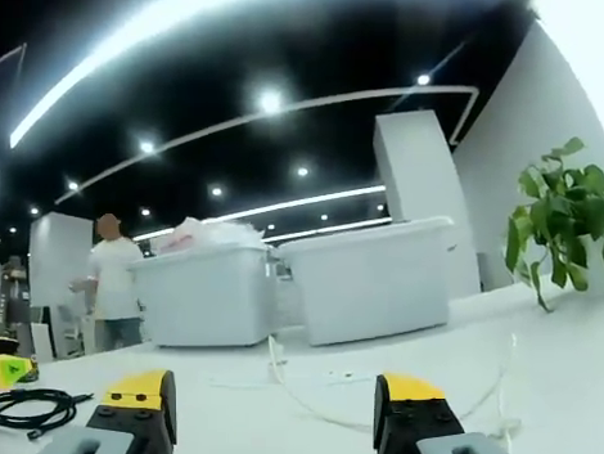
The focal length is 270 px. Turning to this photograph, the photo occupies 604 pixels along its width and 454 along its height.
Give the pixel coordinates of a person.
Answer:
[115,278]

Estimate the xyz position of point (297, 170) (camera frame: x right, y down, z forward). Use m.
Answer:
(-0.066, -0.928, 4.398)

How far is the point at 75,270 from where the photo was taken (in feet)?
11.794

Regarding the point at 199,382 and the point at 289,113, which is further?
the point at 289,113

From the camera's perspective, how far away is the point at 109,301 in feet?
5.126

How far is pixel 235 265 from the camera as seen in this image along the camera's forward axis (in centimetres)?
66.7

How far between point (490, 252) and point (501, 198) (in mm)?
827

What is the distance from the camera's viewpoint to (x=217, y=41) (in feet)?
6.302

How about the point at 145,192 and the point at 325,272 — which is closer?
the point at 325,272

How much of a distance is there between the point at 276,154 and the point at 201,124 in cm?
128.6

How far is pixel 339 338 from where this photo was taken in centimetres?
57.5

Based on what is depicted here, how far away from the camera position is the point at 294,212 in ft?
17.256

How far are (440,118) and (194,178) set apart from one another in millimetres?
3861

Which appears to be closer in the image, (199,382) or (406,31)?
(199,382)

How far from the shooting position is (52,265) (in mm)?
3138

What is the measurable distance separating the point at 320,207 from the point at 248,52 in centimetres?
345.1

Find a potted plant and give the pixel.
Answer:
(573, 221)

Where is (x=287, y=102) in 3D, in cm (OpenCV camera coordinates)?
(-14.6, -140.9, 283.8)

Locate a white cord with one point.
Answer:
(298,400)

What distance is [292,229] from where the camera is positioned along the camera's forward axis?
5218 millimetres
